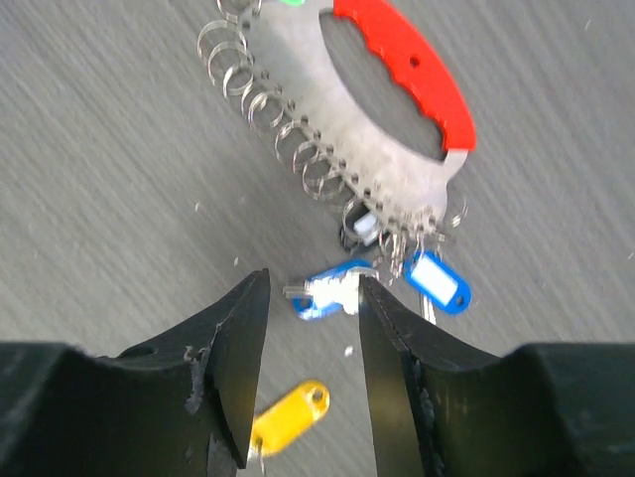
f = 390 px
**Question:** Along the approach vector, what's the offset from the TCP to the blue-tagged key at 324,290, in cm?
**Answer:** Along where the gripper points, the separation between its tips and the blue-tagged key at 324,290 is 3.1cm.

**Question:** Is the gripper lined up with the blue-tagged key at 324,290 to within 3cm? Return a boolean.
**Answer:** False

